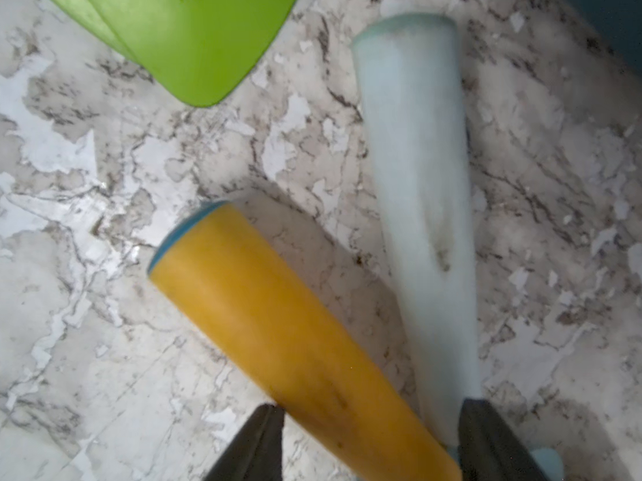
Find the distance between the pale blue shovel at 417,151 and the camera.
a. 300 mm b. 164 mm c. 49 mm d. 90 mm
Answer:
d. 90 mm
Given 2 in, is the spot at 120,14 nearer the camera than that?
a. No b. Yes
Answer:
a. No
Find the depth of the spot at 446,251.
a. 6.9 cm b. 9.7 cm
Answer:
b. 9.7 cm
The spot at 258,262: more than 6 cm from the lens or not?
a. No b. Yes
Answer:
b. Yes
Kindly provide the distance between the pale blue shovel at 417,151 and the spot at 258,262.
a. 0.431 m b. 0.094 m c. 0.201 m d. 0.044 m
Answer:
d. 0.044 m
